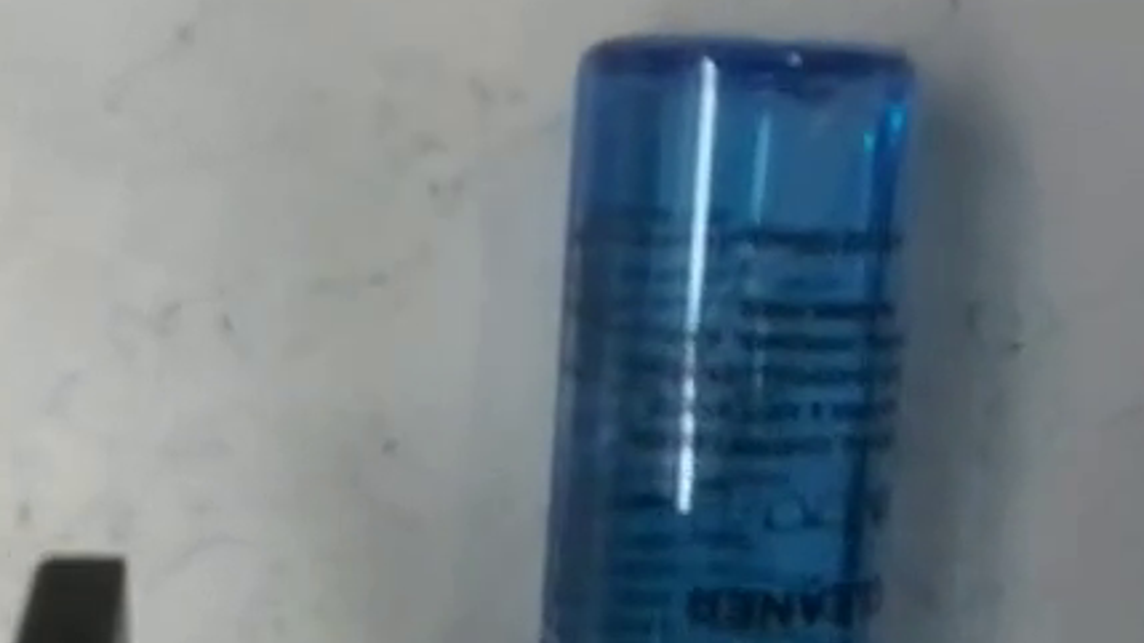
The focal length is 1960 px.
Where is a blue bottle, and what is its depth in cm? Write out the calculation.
Position in the image: (724, 430)
Edges: (546, 551), (876, 572)
Apparent size = √((876 − 546)² + (572 − 551)²) = 331 px
Physical size ≈ 3.0 cm
Depth = focal length × physical size / apparent size = 1960 × 3.0 / 331 = 17.8 cm
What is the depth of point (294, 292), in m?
0.20
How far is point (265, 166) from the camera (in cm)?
19.8
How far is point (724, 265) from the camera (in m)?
0.17
